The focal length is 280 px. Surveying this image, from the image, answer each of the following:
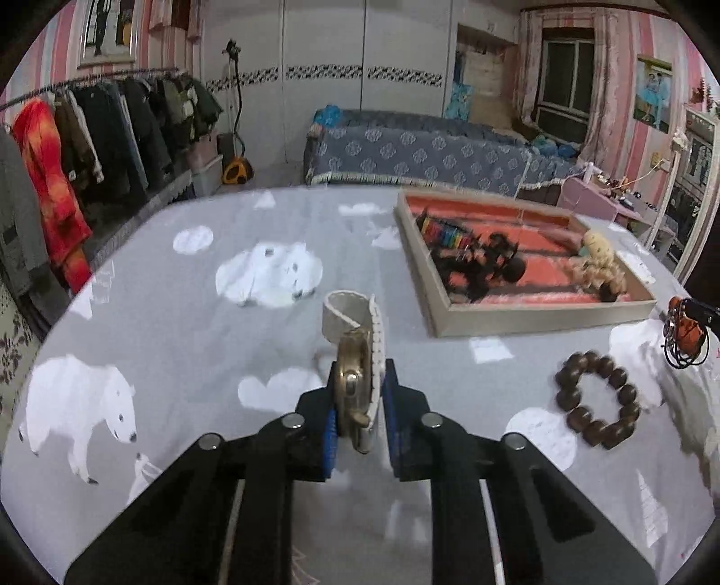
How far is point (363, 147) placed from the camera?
50.14 inches

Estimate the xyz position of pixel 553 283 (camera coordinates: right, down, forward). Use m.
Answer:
(0.227, -0.014, 0.268)

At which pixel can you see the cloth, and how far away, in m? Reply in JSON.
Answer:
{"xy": [180, 316], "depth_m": 0.210}

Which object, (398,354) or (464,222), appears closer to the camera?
(398,354)

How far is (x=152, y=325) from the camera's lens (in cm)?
19.8

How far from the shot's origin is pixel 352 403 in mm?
90

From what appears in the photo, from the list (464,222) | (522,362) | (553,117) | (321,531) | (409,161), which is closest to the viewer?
(321,531)

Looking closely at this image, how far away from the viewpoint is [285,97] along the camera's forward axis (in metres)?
2.523

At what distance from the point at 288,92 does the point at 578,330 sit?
3455 millimetres

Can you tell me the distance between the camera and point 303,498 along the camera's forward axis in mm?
118

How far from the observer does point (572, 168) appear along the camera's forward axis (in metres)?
1.383

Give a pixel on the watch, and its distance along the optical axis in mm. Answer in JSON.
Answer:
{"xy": [360, 387], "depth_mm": 91}

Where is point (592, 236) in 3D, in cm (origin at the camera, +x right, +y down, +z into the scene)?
(33.9, -8.7, 29.1)

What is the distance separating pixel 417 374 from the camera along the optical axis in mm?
186

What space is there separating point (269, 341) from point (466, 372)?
14.8 cm

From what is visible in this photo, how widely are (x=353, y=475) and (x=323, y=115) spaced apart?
279.1 centimetres

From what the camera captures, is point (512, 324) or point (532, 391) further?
point (512, 324)

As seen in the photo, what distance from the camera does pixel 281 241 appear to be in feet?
0.994

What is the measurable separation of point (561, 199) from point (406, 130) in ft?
3.999
